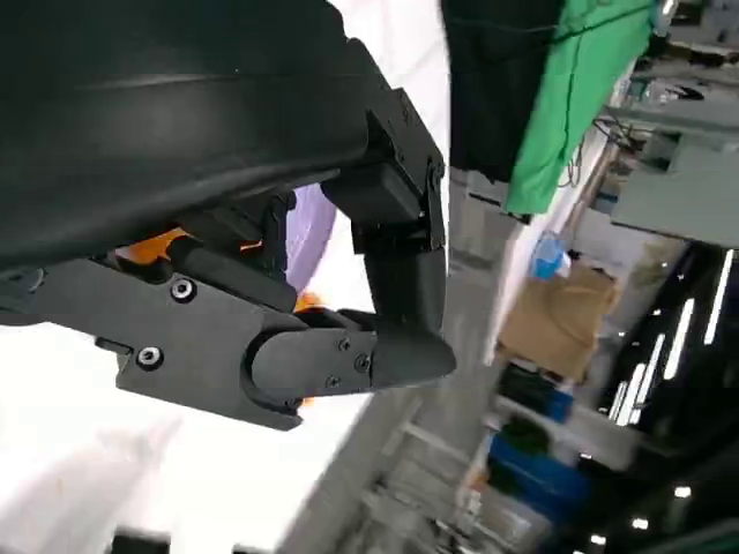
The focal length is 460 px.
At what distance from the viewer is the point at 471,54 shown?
66.8 cm

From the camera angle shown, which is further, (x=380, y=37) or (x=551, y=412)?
(x=551, y=412)

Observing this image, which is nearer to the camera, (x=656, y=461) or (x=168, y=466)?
(x=168, y=466)

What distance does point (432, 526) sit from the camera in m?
3.261

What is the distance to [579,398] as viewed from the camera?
5.314m

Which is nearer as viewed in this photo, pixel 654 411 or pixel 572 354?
pixel 572 354

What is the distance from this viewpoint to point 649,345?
5.151m

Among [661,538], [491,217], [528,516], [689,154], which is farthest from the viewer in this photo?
[528,516]

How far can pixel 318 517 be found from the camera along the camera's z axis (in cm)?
254.3

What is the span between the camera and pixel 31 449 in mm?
235

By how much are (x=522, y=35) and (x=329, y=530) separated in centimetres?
291.7

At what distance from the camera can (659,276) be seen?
533.6 cm

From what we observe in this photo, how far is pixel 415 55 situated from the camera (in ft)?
1.421

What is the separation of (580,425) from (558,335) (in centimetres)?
470.0

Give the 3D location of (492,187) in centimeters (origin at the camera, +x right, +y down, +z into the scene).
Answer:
(21.4, -16.8, 83.6)

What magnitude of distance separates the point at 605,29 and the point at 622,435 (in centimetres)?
538.5

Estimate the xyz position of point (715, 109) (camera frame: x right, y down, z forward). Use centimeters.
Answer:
(82.2, -41.3, 108.7)

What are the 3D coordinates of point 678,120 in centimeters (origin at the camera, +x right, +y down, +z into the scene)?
(74.7, -39.3, 110.9)

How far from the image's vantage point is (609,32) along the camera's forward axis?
734mm

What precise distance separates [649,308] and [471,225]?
5.236 metres

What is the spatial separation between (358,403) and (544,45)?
0.559 metres

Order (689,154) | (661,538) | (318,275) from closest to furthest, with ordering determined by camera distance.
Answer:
1. (318,275)
2. (689,154)
3. (661,538)

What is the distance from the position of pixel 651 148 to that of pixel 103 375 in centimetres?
131.6
